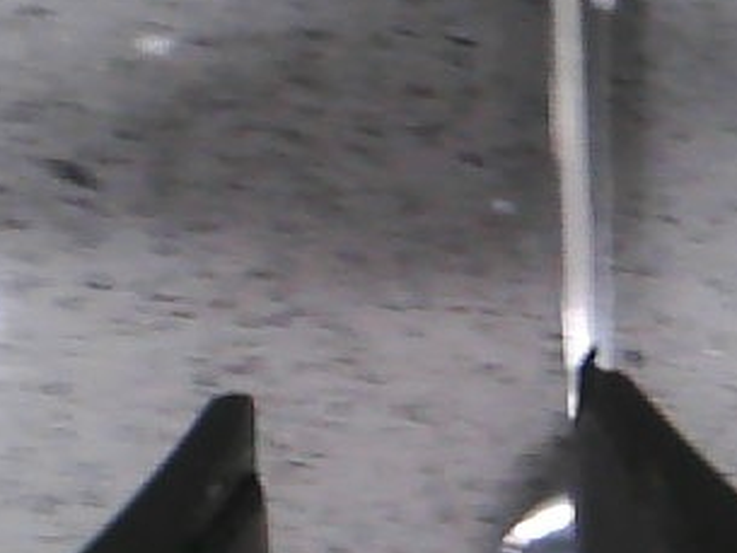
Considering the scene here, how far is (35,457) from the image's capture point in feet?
0.620

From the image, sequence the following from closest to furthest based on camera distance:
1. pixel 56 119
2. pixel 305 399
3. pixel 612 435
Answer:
pixel 612 435, pixel 56 119, pixel 305 399

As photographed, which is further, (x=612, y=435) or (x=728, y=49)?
(x=728, y=49)

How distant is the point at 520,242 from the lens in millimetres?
198

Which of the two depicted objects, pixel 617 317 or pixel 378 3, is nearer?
pixel 378 3

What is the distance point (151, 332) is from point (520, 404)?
6.4cm

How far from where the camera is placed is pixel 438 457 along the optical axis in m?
0.205

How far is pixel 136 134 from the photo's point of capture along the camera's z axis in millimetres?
179

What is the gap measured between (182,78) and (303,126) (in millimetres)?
20

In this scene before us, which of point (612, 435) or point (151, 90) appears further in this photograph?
point (151, 90)

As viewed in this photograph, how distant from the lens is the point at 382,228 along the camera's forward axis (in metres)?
0.192

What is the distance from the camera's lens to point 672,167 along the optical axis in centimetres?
20.1

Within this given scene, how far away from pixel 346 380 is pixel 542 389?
35 mm

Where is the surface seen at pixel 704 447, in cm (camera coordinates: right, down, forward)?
(6.0, 3.1, 21.7)

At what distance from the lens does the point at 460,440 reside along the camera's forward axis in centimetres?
20.5

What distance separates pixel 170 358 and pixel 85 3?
0.185 ft

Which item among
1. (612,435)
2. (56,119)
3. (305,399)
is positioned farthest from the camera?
(305,399)

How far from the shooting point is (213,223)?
0.186m

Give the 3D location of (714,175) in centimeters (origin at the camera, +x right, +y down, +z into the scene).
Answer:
(6.0, -1.7, 20.3)

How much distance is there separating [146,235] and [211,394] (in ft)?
0.092

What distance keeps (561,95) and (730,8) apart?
33 mm

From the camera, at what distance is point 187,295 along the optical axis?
0.616ft

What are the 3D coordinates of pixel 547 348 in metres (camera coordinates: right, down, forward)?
(0.030, 0.012, 0.205)
